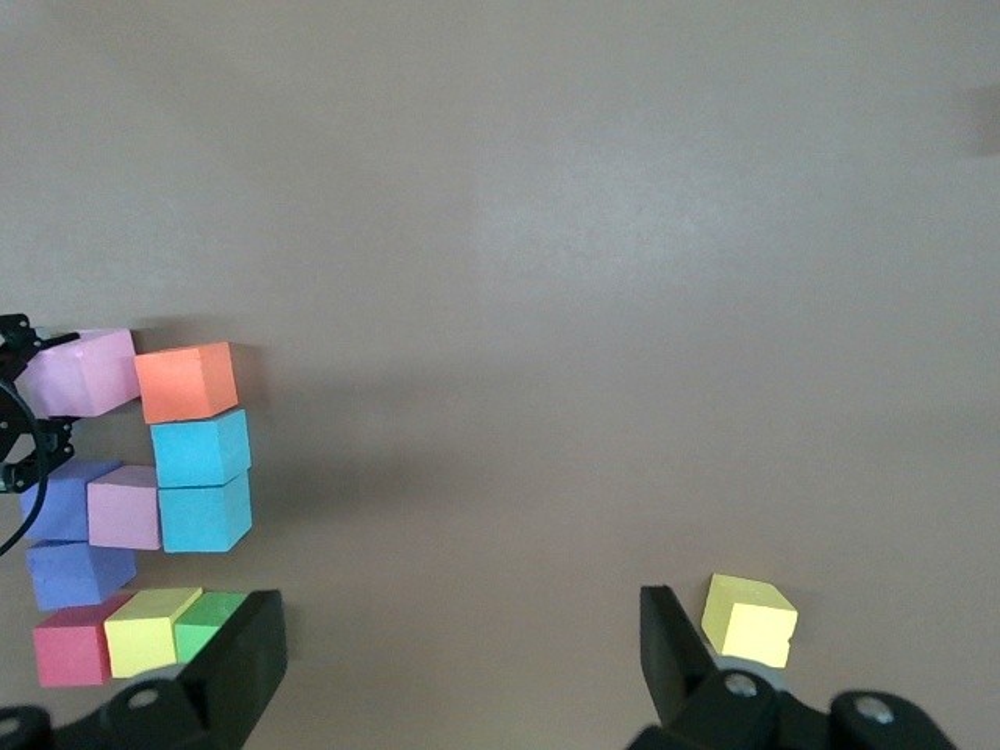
Report the point-to-point distance between the orange block near 188,382 and the pink block near 122,508. Give it in inches. Round it. Digits only. Answer: 5
width check, the pink block near 122,508 vs 5 in: is it wider
Answer yes or no. Answer: no
